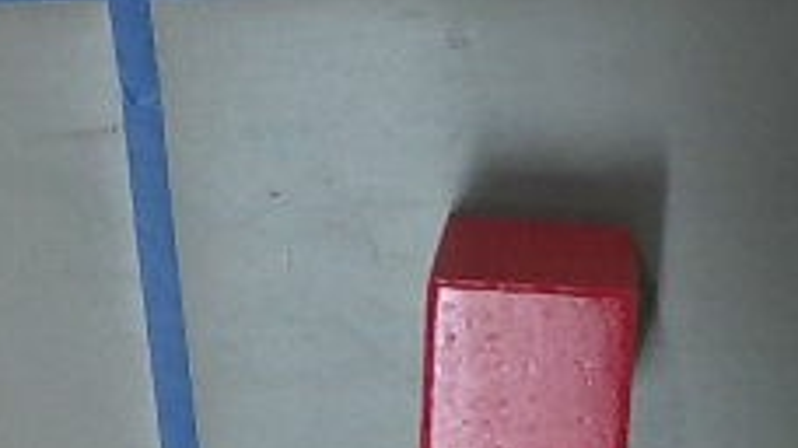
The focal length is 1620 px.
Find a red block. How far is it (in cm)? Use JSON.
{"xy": [533, 299], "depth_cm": 37.6}
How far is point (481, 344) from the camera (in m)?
0.379
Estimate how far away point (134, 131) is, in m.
0.415
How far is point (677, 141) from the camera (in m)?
0.419
